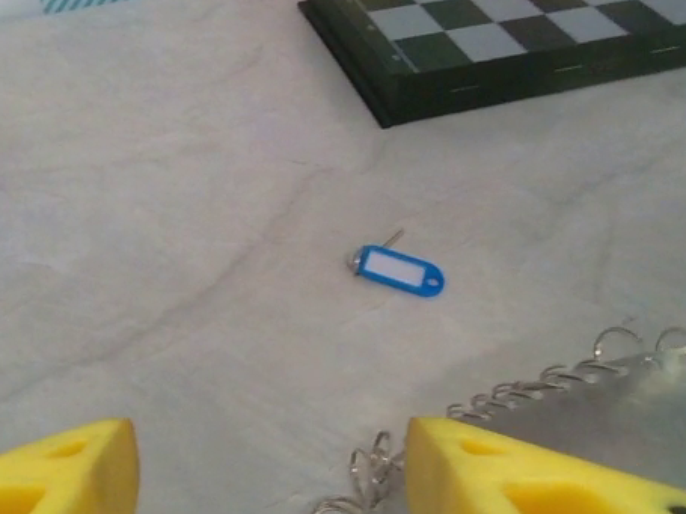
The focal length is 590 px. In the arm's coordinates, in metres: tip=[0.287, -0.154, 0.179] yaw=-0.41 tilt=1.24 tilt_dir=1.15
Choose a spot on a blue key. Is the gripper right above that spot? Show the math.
Blue key: pixel (398, 270)
Where the gripper would land: below the image
Gap right in the image ≈ 0.074 m
Gap up in the image ≈ 0.164 m
Image right, in the arm's axes = (cos(yaw), sin(yaw)) = (cos(-0.41), sin(-0.41)) = (0.917, -0.399)
Image up, in the arm's axes = (-sin(yaw), cos(yaw)) = (0.399, 0.917)
Move = gap right · image right + gap up · image up = 0.074 · (0.917, -0.399) + 0.164 · (0.399, 0.917) = (0.133, 0.121) m
Goal = tip + move = (0.287, -0.154) + (0.133, 0.121) = (0.420, -0.033) m
Length of the move = √(0.133² + 0.121²) = 0.180 m
Lined up (within 0.02 m)? 0.180 ≥ 0.02, so no
